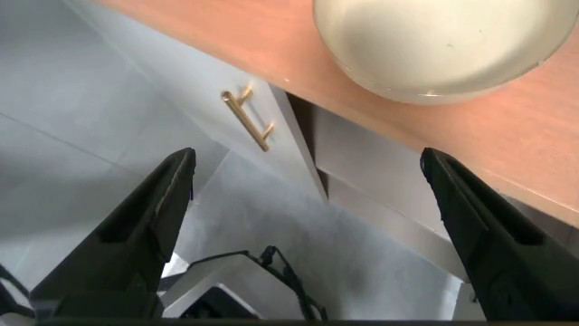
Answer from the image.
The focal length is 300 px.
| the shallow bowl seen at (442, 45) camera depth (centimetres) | 20.7 |
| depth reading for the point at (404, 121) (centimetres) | 20.1 |
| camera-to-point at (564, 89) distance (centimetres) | 18.0 |
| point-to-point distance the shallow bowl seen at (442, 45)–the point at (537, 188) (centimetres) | 11.0 |
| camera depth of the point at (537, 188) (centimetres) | 16.9 |
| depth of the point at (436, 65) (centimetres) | 20.6 |
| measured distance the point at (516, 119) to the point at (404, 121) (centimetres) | 6.5 |
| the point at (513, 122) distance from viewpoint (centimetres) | 18.3 |
